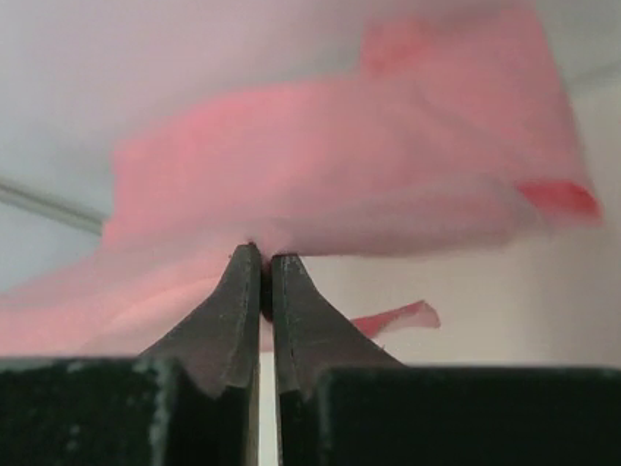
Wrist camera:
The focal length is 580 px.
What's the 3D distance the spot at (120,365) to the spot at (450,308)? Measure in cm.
64.1 centimeters or so.
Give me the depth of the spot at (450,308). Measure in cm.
It's about 65.0 centimeters away.
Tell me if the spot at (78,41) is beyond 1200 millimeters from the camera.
No.
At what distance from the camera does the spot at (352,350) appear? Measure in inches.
That's 3.2 inches.
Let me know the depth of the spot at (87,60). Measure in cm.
It's about 56.1 centimeters away.
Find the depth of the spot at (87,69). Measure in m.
Roughly 0.577 meters from the viewpoint.
